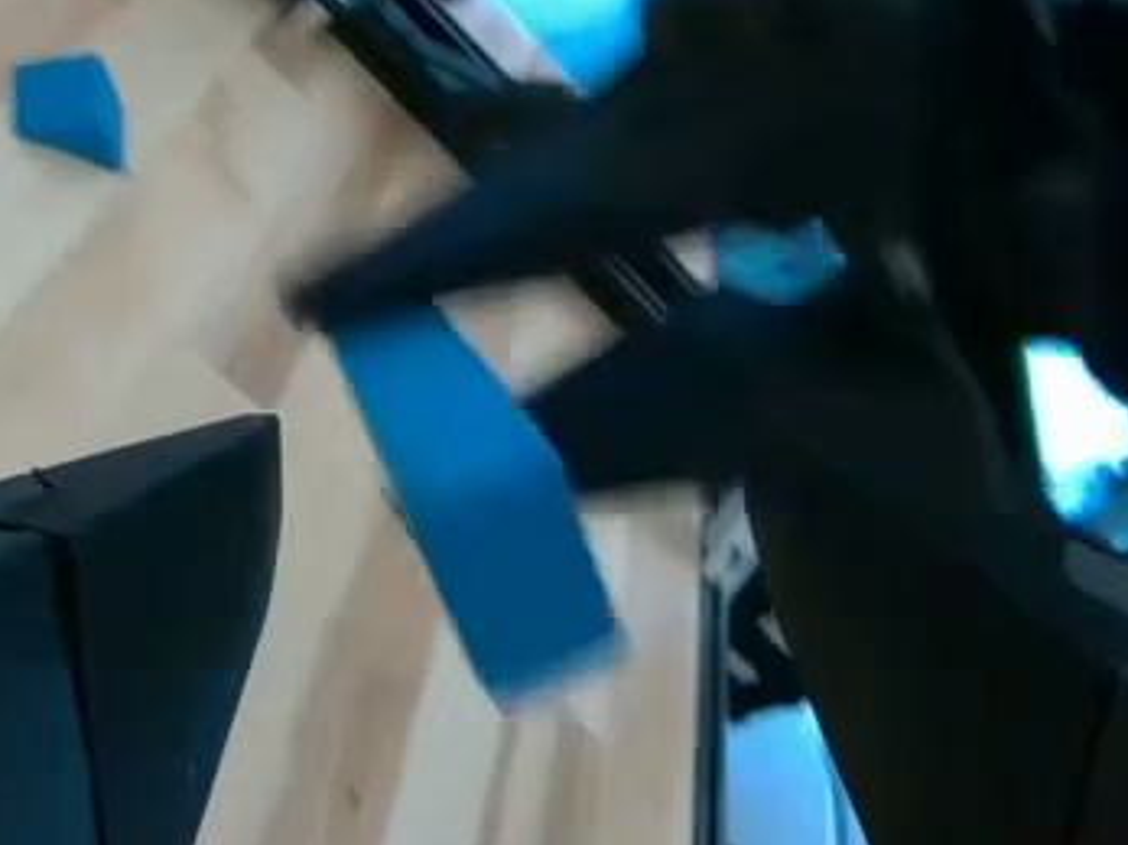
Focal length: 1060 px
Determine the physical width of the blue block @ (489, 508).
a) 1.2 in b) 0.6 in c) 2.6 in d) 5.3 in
b

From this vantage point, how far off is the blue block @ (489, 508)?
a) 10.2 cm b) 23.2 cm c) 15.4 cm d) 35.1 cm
a

